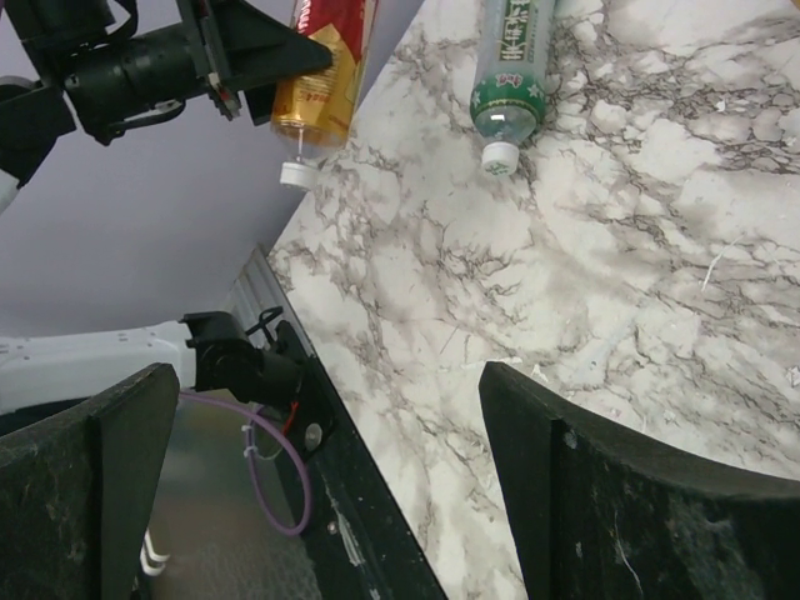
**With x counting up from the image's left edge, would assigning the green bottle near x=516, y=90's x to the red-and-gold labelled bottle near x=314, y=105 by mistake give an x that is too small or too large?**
too large

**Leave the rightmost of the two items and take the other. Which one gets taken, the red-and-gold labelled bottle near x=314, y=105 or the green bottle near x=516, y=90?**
the red-and-gold labelled bottle

